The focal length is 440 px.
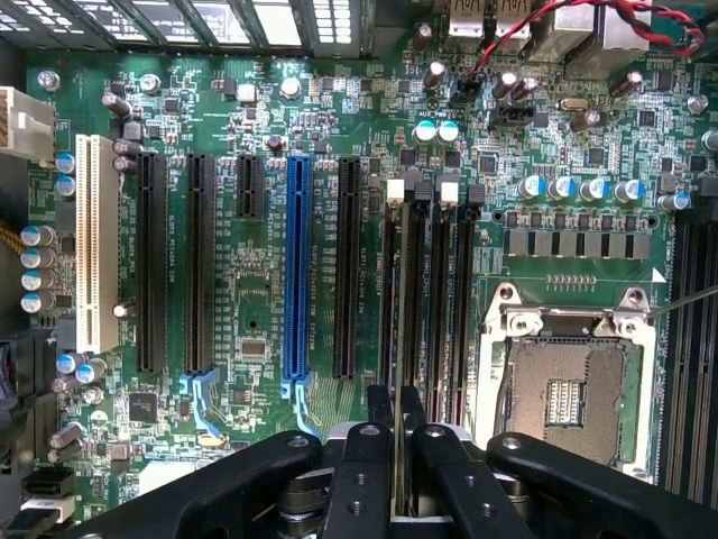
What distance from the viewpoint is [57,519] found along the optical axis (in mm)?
185

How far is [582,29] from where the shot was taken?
15.6 centimetres

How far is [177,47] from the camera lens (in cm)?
17.9

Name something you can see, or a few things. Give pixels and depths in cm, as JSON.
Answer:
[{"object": "green motherboard", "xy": [226, 427], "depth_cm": 19.2}, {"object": "ram", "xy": [395, 337], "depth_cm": 18.7}, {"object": "CPU socket", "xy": [568, 393], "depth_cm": 19.0}]

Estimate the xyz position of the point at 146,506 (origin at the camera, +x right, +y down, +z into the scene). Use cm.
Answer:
(-3.7, 4.1, 7.7)

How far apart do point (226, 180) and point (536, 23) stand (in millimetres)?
137

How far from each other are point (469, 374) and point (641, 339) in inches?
2.97

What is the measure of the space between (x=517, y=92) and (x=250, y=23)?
107 millimetres

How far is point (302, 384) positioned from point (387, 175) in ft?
0.304

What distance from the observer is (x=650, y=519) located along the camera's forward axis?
0.242 ft

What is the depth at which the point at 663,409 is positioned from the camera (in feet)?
0.629

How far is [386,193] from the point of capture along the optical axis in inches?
7.32

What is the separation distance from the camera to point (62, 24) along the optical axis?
162 millimetres

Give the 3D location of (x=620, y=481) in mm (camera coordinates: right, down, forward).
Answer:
(52, 41, 87)

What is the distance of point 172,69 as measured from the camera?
18.3 cm
